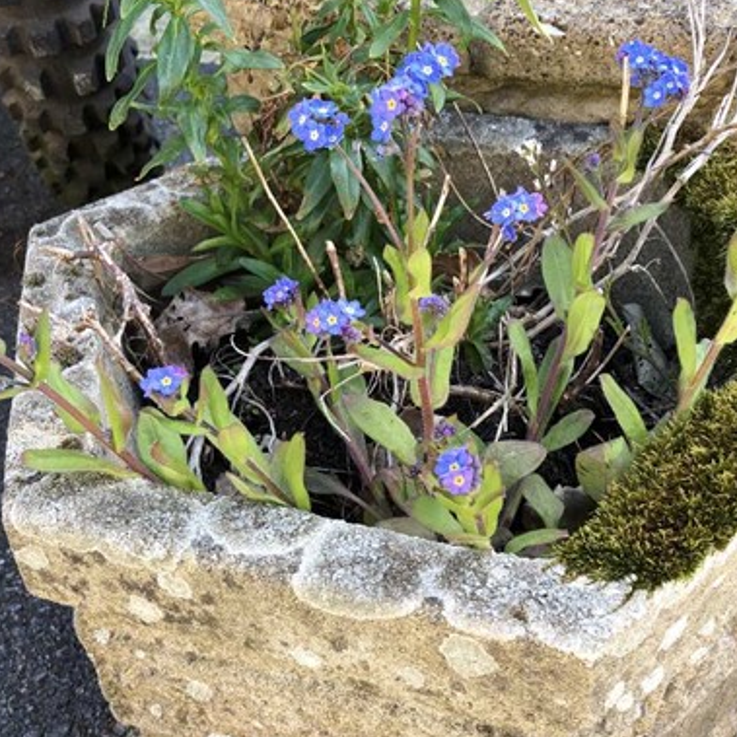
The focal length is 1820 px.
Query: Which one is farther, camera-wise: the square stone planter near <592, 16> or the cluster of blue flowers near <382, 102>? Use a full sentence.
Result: Between the square stone planter near <592, 16> and the cluster of blue flowers near <382, 102>, the greater distance from the camera belongs to the square stone planter.
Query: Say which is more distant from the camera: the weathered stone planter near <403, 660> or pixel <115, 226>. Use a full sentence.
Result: Comparing the weathered stone planter near <403, 660> with pixel <115, 226>, the object at greater depth is pixel <115, 226>.
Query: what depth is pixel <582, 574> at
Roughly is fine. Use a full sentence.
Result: Along the camera's viewing axis, pixel <582, 574> is 78 cm out.
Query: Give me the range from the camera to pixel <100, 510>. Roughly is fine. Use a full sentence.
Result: The camera sees pixel <100, 510> at a depth of 82 cm.
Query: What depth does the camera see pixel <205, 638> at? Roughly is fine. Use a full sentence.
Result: Relative to the camera, pixel <205, 638> sits at a depth of 84 cm.
